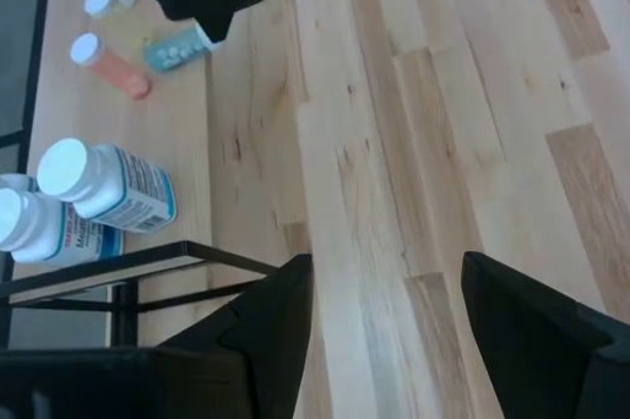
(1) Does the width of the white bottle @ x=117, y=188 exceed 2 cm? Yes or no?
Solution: yes
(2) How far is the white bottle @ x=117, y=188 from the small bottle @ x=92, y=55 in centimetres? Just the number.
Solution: 13
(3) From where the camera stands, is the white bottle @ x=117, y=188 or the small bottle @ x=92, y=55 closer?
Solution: white bottle
